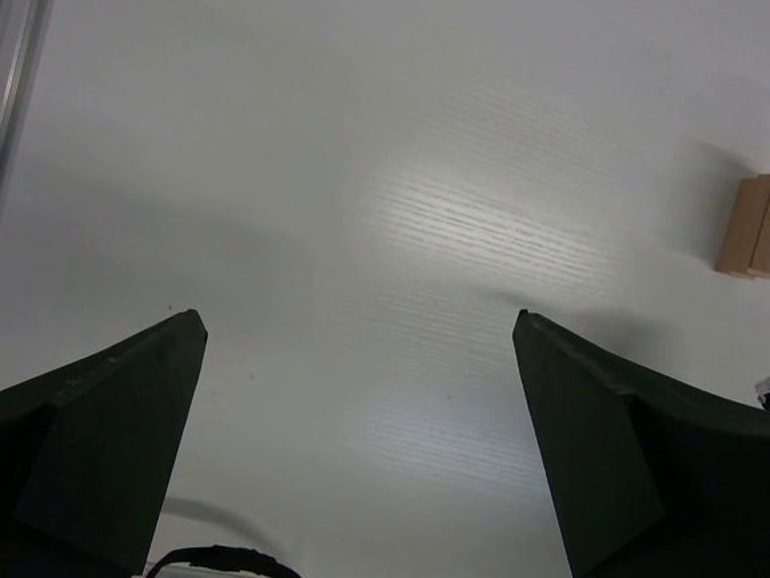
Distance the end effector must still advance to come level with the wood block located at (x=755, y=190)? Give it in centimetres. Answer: Around 20.3 cm to go.
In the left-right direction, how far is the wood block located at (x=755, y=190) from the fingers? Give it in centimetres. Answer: Just about 28.9 cm to the right.
